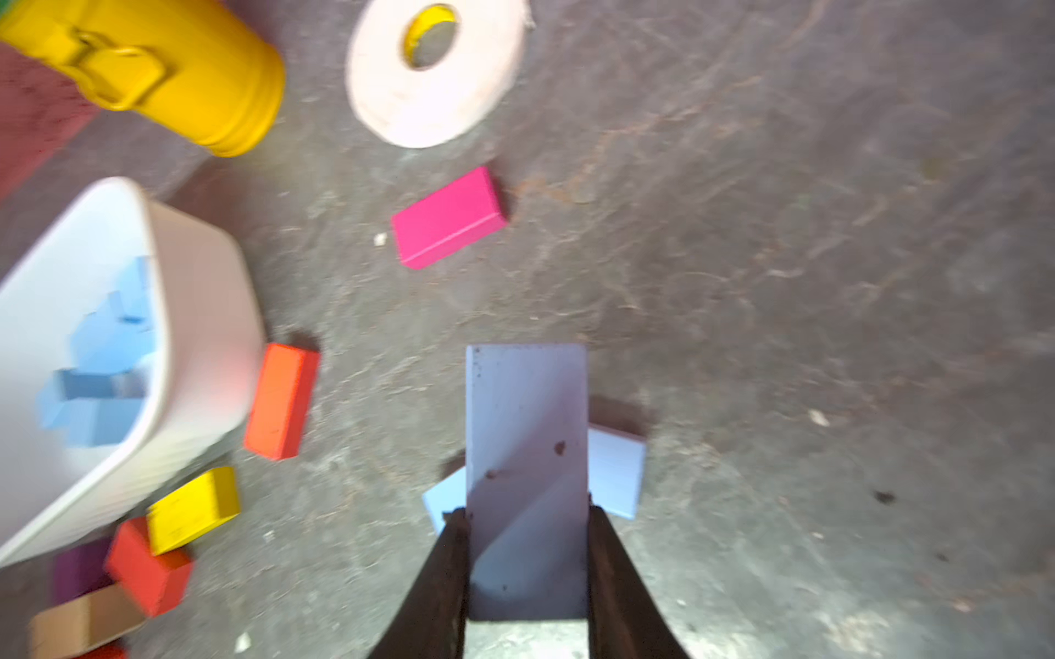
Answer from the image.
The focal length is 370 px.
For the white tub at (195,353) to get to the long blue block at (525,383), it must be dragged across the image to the right.
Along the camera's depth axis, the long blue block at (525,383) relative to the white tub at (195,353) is closer.
